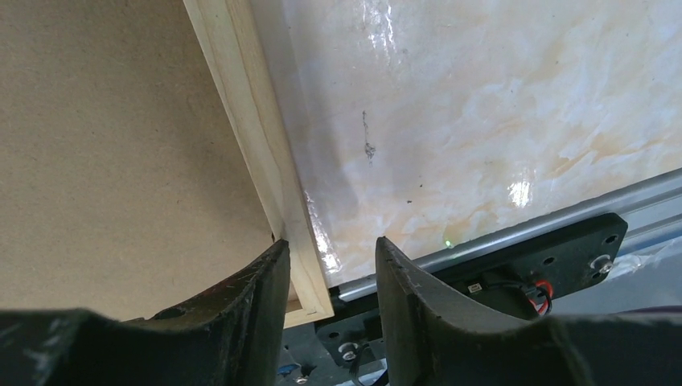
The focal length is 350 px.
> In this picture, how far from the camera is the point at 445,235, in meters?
0.194 meters.
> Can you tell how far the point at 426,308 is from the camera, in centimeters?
7.5 centimeters.
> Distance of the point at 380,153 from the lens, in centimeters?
14.8 centimeters.
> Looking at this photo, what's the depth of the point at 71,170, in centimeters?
12.1 centimeters.
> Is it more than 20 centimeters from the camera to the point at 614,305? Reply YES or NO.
YES.
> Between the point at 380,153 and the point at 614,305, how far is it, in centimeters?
28.2 centimeters.
